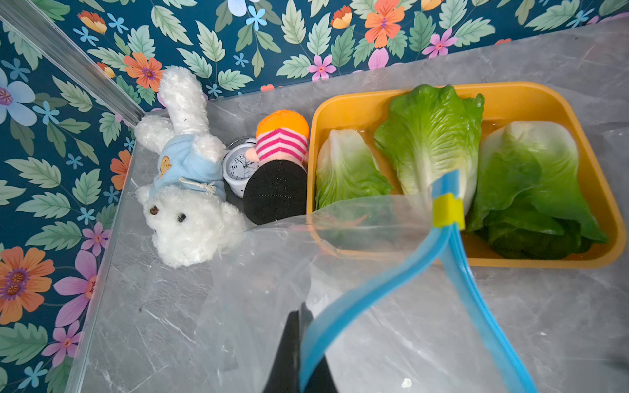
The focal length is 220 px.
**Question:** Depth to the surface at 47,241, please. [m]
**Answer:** 0.38

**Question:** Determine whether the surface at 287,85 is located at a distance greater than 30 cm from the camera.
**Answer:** yes

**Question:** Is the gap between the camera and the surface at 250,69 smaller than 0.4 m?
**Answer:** no

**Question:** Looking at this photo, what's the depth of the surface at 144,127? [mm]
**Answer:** 409

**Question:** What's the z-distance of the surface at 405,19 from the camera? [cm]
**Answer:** 41

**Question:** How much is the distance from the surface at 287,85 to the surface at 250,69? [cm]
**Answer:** 9

